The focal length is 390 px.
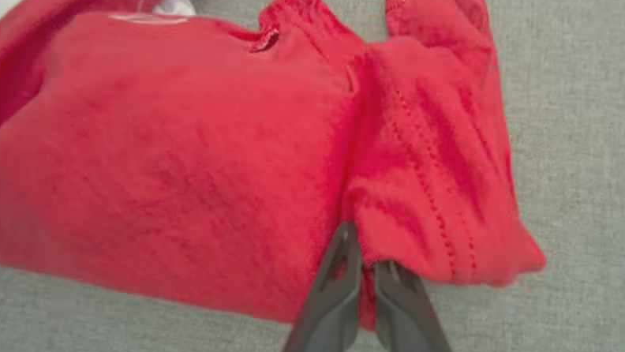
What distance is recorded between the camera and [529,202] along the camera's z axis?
0.143m

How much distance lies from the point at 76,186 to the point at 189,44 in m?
0.068

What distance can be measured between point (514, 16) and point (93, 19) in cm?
18.3

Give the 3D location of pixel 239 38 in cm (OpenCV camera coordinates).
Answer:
(-3.1, -5.9, 17.4)

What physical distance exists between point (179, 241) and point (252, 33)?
0.095 meters

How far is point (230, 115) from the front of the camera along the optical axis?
129mm

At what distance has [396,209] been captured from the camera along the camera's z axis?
102mm

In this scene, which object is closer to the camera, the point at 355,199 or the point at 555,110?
the point at 355,199

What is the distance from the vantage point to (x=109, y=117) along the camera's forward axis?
13.4 centimetres

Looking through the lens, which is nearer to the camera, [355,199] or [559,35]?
[355,199]

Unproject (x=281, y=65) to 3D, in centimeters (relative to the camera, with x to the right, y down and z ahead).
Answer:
(-1.1, -4.2, 15.1)

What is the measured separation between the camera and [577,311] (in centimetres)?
12.6

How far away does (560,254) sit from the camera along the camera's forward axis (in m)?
0.134

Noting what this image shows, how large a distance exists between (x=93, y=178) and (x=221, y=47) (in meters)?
0.070

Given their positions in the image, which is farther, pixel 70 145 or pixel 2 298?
pixel 2 298

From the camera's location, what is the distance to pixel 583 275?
5.13 inches

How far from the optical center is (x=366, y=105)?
4.93 inches

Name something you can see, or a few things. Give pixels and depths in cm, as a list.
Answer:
- garment (165, 150): 12.9 cm
